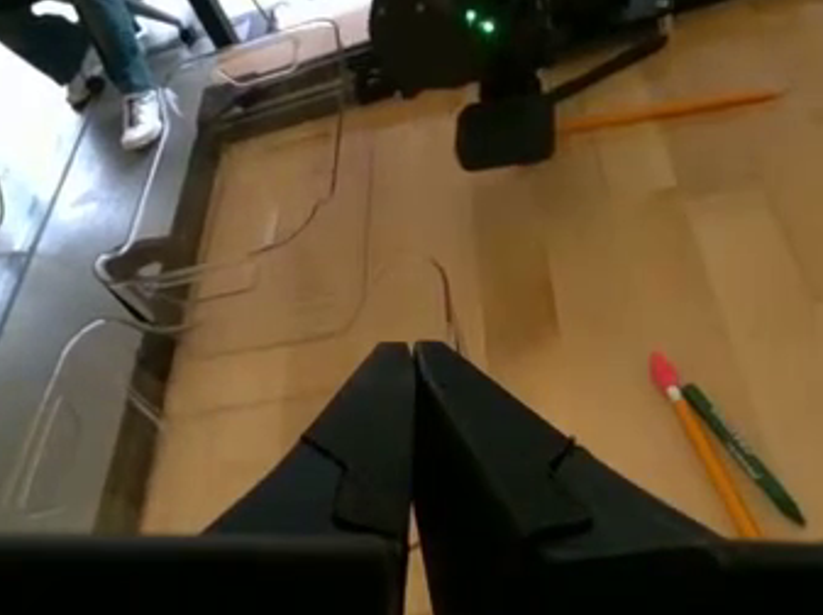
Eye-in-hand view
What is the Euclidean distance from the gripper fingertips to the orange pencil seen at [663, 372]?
38.1 centimeters

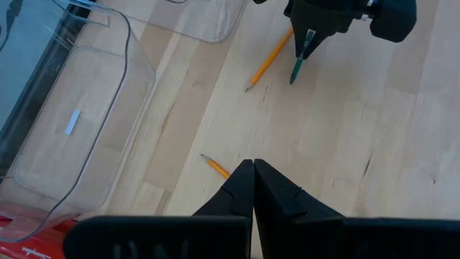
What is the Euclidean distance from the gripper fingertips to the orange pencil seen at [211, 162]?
21.8 centimeters

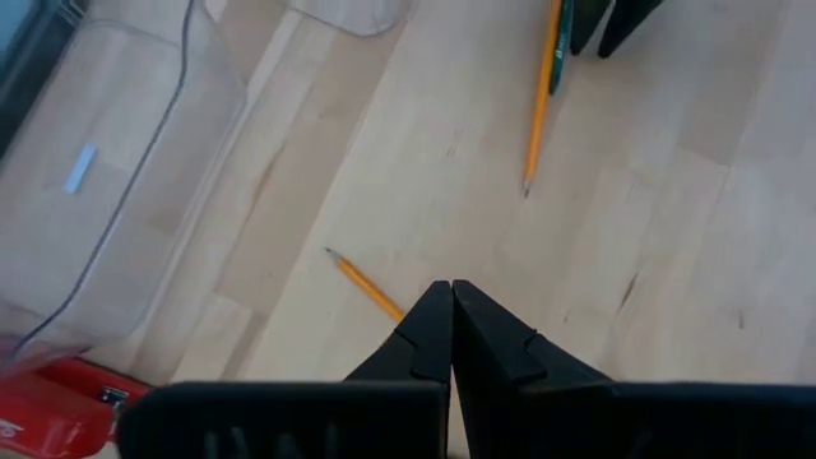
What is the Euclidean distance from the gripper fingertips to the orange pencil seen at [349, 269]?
20.4 centimeters

